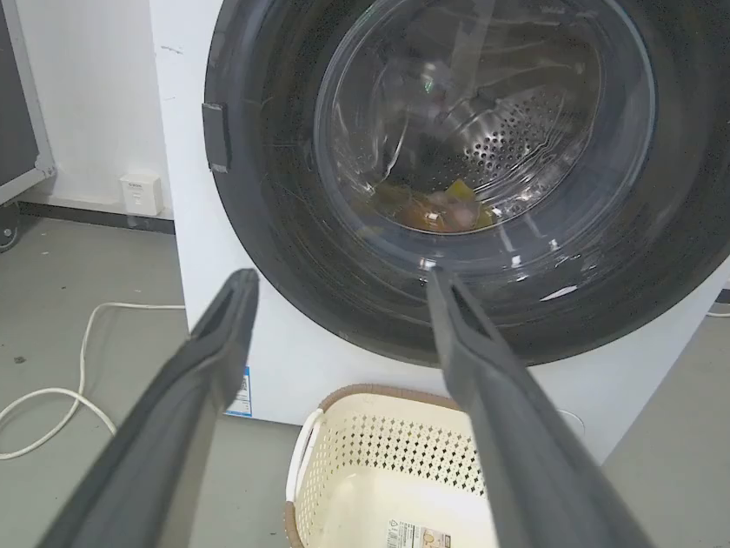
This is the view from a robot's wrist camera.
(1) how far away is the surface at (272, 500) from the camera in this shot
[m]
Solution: Around 0.591 meters.
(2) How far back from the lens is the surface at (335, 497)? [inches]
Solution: It's about 23.5 inches away.
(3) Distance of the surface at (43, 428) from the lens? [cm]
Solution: 63.6 centimeters or so.
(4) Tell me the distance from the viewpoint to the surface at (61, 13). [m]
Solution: Somewhere near 0.843 meters.
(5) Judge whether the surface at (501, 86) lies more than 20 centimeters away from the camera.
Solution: Yes.
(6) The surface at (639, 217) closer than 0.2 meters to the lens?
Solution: No.
